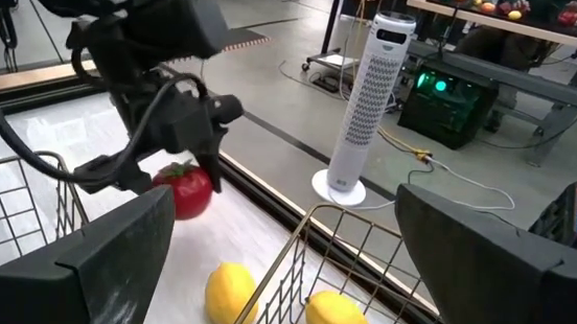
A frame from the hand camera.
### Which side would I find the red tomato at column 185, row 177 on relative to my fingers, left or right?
Left.

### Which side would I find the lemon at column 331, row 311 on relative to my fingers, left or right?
Right.

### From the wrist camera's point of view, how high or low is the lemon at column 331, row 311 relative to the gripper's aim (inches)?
Down by 7.4 inches.

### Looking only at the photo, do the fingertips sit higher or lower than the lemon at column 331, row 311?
Higher.

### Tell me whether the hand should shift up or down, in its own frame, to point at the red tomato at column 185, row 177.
Down.

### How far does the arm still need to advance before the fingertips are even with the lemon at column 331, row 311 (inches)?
About 5.2 inches.

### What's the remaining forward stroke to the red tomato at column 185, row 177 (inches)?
About 9.9 inches.

